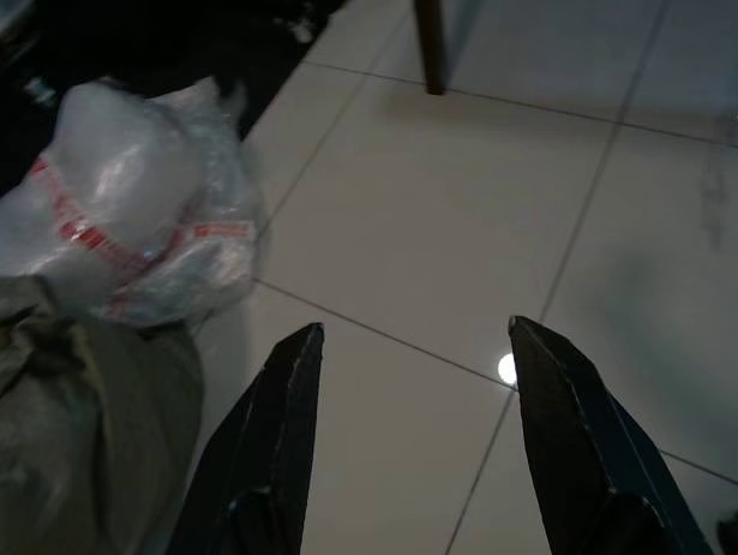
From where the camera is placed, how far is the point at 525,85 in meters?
0.990

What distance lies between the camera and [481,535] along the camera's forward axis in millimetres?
667

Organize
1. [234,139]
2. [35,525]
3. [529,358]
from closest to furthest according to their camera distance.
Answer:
[529,358] → [35,525] → [234,139]

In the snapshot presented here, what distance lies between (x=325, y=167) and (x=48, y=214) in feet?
1.604

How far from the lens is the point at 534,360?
96 mm

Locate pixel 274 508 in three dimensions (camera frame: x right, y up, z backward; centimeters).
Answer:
(-1.3, -3.2, -6.9)

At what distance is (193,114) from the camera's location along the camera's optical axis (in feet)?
3.502

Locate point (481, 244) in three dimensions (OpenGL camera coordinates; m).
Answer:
(0.196, 0.057, -0.856)

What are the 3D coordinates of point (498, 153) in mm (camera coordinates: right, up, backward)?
(246, 235, -931)

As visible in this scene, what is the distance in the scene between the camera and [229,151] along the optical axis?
3.337ft

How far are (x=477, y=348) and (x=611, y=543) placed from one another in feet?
2.379

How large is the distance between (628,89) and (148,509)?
1.077 metres

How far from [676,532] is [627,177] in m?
0.919

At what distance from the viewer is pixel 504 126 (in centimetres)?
95.4

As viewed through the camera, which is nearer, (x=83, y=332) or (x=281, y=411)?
(x=281, y=411)

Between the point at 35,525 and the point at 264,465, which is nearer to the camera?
the point at 264,465

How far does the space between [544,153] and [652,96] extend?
0.233 m

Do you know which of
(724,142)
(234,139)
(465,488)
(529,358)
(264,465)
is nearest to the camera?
(264,465)

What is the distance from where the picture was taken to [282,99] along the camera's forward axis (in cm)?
112.5

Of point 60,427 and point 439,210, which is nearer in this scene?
point 60,427

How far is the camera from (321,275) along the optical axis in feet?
2.937

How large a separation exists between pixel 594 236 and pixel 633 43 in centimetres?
45.7

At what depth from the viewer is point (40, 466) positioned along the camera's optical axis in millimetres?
536
